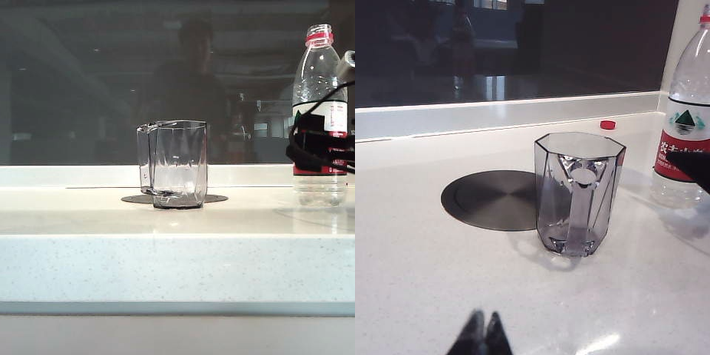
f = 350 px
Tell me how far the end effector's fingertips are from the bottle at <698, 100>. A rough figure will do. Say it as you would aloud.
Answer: thirty-six centimetres
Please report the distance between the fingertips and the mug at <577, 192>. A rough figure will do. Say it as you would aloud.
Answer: twenty-two centimetres
